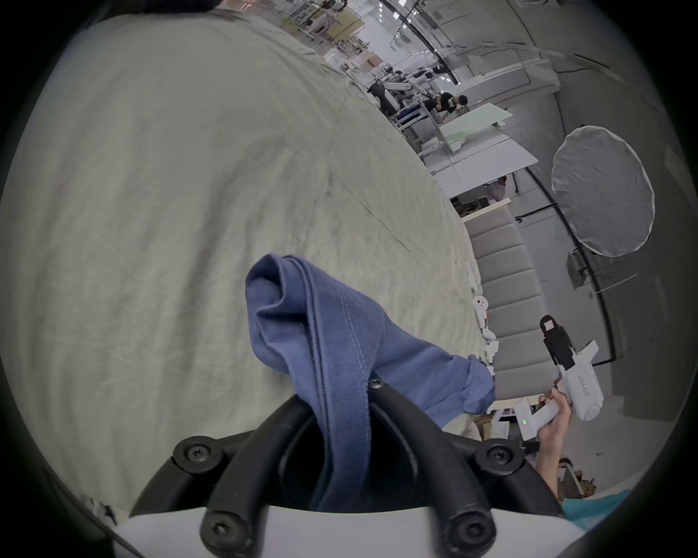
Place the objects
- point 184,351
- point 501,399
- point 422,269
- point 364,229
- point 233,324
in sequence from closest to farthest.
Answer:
1. point 184,351
2. point 233,324
3. point 364,229
4. point 422,269
5. point 501,399

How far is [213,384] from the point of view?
4.14 inches

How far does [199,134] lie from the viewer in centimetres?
13.1

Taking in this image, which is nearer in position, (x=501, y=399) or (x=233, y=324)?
(x=233, y=324)

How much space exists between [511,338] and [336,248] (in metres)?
1.048

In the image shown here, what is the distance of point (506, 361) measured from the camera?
2.532ft

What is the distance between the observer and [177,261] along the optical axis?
0.353ft

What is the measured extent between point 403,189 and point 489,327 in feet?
2.849

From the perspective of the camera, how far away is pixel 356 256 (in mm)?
257

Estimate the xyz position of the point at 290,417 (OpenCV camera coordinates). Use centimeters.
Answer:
(-2.2, 5.1, 6.5)

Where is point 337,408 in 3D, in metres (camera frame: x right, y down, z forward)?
(-0.005, 0.053, 0.074)

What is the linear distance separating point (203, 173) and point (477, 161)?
368.0cm

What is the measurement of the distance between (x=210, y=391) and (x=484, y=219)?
1.497 meters

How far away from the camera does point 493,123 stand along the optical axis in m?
2.623

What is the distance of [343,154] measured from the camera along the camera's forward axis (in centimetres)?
31.5

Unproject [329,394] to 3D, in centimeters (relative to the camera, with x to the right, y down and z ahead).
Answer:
(-0.8, 4.7, 7.6)

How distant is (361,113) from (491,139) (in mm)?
3678

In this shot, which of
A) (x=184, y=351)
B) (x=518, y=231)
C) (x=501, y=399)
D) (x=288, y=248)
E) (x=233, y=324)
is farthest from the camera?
(x=518, y=231)

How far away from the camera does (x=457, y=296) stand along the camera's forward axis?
0.600 meters

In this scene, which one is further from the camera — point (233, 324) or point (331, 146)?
point (331, 146)

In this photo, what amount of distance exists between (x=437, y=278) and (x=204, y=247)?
492 mm

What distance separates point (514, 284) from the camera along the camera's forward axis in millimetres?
877

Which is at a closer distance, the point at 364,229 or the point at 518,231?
the point at 364,229
